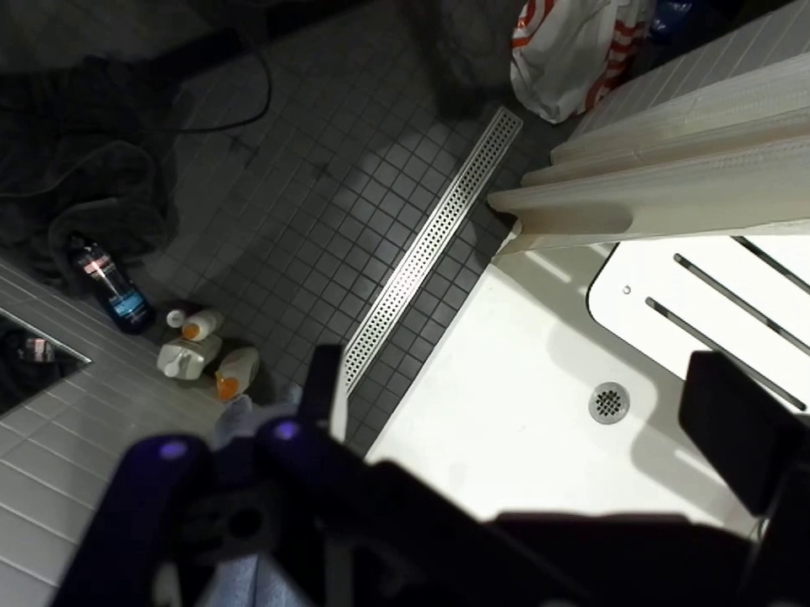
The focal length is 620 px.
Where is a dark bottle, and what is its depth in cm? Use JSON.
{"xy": [115, 287], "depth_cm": 136.6}
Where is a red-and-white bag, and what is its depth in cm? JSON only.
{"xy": [562, 59], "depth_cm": 141.3}
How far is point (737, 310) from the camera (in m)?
1.094
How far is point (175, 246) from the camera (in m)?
1.463
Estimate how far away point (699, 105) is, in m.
0.922
